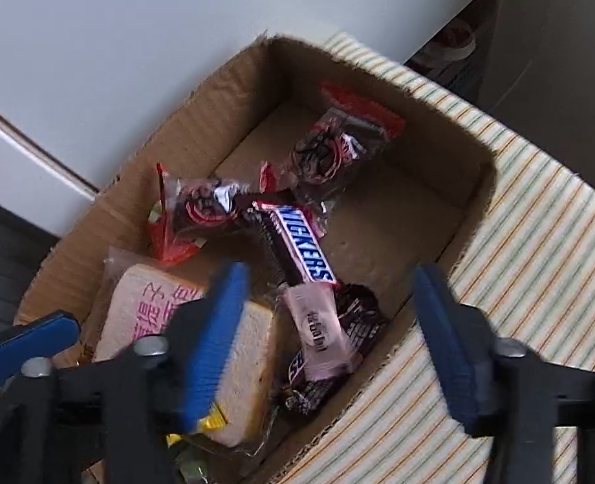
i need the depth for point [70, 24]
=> 15.0 cm.
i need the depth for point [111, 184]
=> 20.8 cm.
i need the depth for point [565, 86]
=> 52.1 cm.
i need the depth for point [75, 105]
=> 18.4 cm.
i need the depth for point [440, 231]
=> 21.7 cm.
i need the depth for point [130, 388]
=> 7.1 cm.
